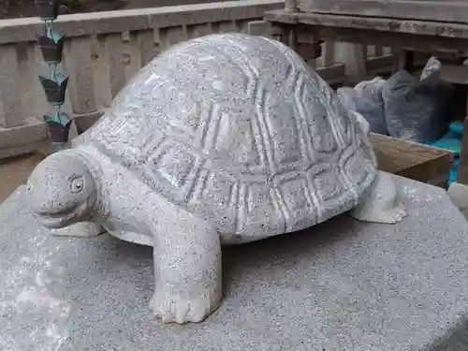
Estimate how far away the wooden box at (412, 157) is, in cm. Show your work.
Opposite edges: (371, 142), (452, 165)
Actual size ~ 31.9 cm
Size in pixels = sqrt((452 - 371)**2 + (165 - 142)**2) = 84 px
Focal length ~ 570 px
Depth = focal length * actual size / size in pixels = 570 * 31.9 / 84 = 216.5 cm
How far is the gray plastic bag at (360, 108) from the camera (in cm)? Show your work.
Opposite edges: (338, 88), (387, 134)
Actual size ~ 33.9 cm
Size in pixels = sqrt((387 - 338)**2 + (134 - 88)**2) = 67 px
Depth = focal length * actual size / size in pixels = 570 * 33.9 / 67 = 288.4 cm
